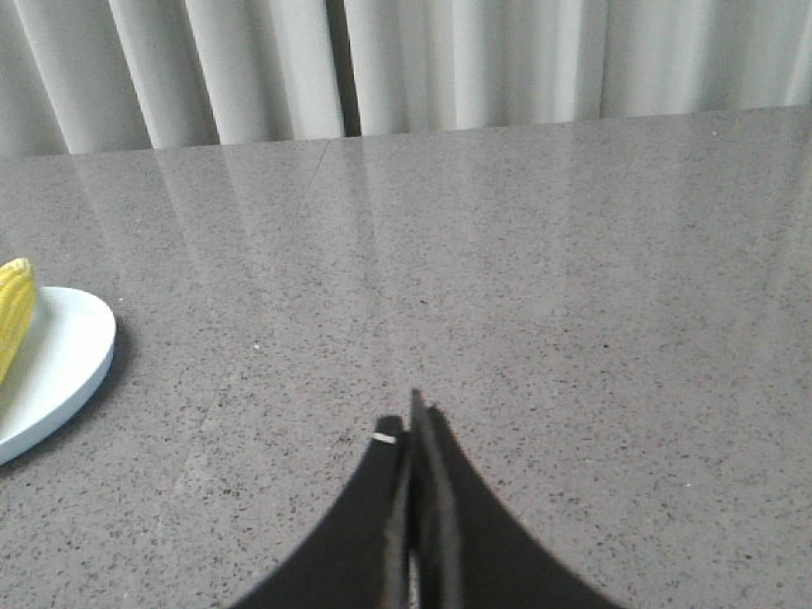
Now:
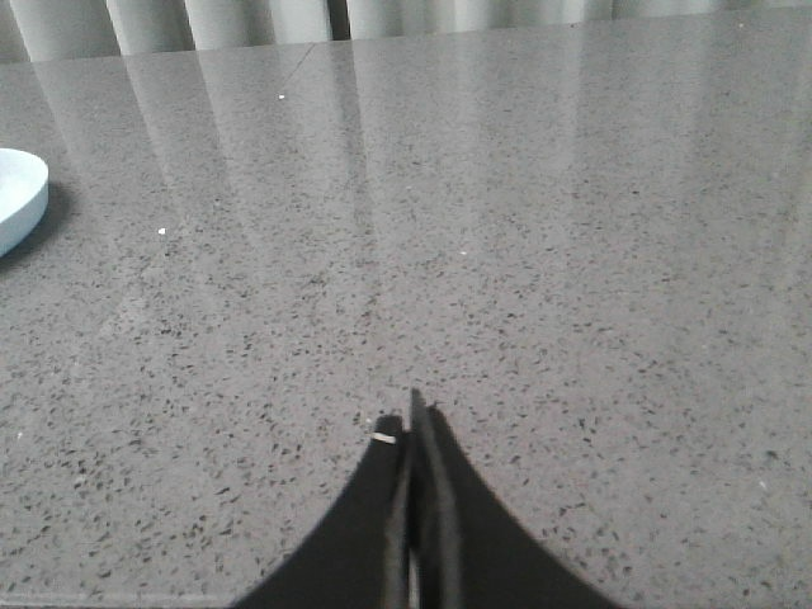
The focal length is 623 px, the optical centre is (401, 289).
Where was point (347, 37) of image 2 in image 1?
[358, 133]
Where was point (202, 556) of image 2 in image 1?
out of view
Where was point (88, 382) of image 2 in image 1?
[171, 543]
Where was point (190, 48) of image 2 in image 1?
[215, 142]
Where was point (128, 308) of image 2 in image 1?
[194, 466]
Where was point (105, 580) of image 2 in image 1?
out of view
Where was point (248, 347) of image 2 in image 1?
[294, 511]
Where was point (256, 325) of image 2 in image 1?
[298, 485]
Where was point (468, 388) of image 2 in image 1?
hidden
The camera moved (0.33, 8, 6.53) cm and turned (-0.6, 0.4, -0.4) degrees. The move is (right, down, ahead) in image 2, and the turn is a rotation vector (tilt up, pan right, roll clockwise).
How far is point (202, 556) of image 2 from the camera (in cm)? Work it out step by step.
Match in image 1: out of view, so can't triangulate
Estimated depth ≈ 16.3 cm
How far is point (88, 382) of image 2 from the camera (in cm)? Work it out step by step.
Match in image 1: (171, 543)
Lens distortion: small
Corrected for the turn = (171, 543) rotated by (0.6, -0.4, 0.4) degrees = (165, 534)
Parallax in y = 534 − 382 = 152 px
Pixels from centre = 534 − 289 = 245 px
Depth = (focal length × move down − pixels from centre × move ahead) / parallax = (623 × 8 − 245 × 6.53) / 152 = (4984 − 1599.85) / 152 = 3384.15 / 152 = 22.3 cm
